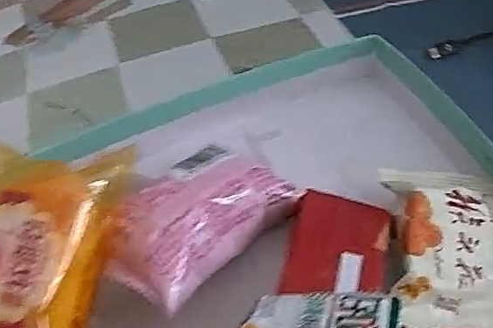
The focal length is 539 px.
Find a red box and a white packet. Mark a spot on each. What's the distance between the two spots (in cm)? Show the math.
Red box: at (335, 242), depth ~ 21.6 cm
White packet: at (453, 250), depth ~ 20.9 cm
Gap across the image ~ 5.1 cm
Depth gap = 21.6 - 20.9 = 0.7 cm
Total distance = sqrt(gap across the image**2 + depth gap**2) = sqrt(5.1**2 + 0.7**2) = 5.1 cm
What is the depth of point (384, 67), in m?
0.291
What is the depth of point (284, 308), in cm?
18.1
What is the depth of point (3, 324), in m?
0.161
